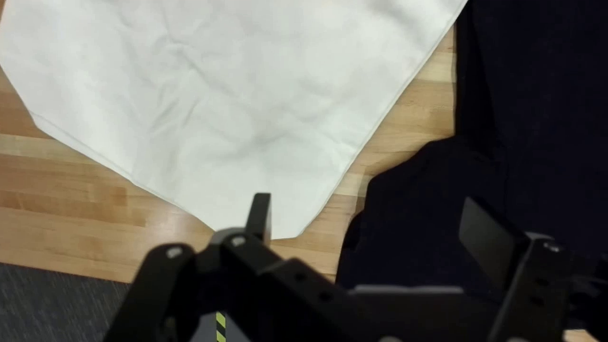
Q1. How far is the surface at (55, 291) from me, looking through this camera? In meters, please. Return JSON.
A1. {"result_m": 1.849}

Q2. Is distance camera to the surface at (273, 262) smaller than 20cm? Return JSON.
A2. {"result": true}

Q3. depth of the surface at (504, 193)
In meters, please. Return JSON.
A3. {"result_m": 0.349}

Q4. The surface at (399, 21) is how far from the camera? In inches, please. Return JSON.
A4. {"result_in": 12.3}

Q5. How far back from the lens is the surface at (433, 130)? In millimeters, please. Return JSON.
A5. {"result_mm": 347}

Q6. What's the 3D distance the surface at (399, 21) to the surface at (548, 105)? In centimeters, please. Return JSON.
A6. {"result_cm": 15.5}

